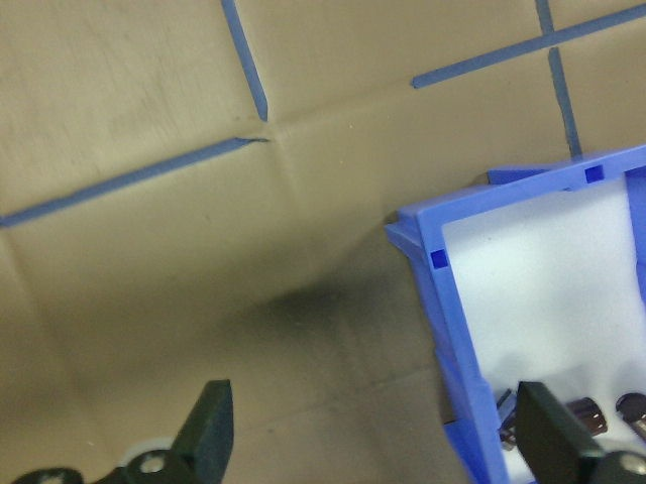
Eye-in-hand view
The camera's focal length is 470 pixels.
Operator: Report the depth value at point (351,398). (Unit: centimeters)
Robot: 41.8cm.
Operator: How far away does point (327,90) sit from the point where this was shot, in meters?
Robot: 0.380m.
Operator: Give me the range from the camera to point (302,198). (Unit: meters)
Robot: 0.391m.
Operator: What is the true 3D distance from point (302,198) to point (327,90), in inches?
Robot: 3.5in.
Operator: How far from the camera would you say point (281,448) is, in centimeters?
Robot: 42.2cm.
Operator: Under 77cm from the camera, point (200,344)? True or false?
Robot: True.
